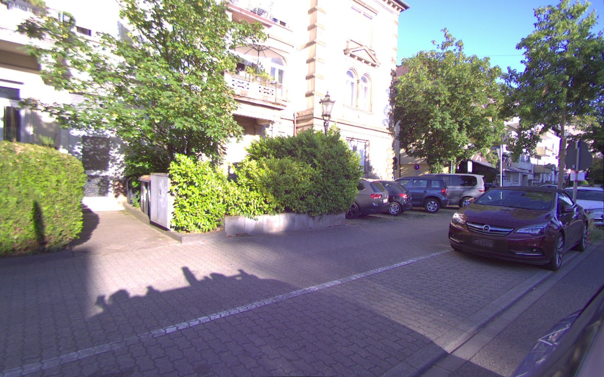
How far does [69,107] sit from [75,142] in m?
2.55

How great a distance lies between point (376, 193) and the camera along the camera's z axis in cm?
1095

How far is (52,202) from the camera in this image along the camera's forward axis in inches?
188

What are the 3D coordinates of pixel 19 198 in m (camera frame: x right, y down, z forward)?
(-3.98, 0.19, 4.47)

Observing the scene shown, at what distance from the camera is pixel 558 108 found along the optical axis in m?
10.5

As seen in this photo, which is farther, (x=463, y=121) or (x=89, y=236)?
(x=463, y=121)

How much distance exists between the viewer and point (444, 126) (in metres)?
20.1

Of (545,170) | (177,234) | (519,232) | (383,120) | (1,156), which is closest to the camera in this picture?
(1,156)

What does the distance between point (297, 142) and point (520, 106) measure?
7.48 m

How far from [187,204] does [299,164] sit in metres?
3.16

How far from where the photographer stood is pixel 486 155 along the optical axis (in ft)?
90.8

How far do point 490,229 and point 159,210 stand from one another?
22.6 feet

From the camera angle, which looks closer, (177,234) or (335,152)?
(177,234)

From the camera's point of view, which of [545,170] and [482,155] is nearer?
[482,155]

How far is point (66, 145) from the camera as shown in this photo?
9.88 m

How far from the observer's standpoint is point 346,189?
361 inches

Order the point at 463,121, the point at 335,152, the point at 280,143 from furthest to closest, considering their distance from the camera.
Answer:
the point at 463,121
the point at 280,143
the point at 335,152

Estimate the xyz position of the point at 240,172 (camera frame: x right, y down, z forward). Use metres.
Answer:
(-1.35, -0.29, 7.36)

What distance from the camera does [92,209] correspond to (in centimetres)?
1006

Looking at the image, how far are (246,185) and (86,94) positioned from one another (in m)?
3.65

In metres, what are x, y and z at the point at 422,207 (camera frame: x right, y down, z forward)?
(6.42, 1.12, 16.19)

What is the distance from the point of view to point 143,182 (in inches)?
347

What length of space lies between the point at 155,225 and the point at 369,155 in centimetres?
1480
